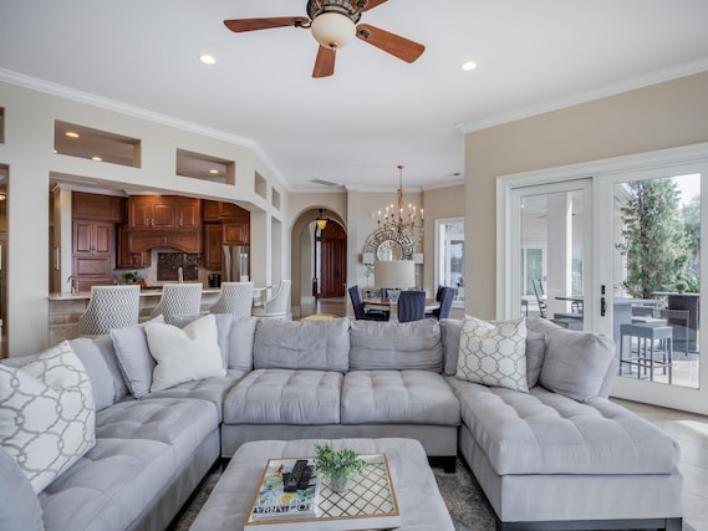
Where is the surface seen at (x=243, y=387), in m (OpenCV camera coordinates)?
(-0.71, 0.78, 2.45)

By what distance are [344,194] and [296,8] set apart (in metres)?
5.96

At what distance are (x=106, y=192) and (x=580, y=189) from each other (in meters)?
7.67

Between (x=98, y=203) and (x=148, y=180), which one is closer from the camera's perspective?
(x=148, y=180)

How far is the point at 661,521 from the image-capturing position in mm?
1706

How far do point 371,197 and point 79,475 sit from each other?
24.0ft

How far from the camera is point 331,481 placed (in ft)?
4.64

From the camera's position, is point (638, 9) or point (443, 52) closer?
point (638, 9)

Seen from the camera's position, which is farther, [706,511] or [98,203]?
[98,203]

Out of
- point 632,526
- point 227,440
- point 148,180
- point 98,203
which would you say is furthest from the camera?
point 98,203

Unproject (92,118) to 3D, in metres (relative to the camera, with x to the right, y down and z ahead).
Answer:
(-2.73, -1.54, 4.02)

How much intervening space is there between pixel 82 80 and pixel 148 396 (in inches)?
122

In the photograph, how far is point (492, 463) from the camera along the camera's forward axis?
176 centimetres

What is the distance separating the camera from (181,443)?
1.84 metres

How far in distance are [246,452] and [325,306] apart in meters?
9.05

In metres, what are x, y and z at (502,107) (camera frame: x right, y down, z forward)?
(1.59, -1.70, 4.05)

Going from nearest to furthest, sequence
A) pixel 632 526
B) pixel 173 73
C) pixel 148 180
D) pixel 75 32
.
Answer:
1. pixel 632 526
2. pixel 75 32
3. pixel 173 73
4. pixel 148 180

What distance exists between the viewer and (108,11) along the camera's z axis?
2.58m

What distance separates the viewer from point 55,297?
152 inches

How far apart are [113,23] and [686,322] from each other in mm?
5155

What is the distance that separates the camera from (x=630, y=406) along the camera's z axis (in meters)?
3.44

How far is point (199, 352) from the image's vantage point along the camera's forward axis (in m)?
2.64

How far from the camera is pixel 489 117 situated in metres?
4.31
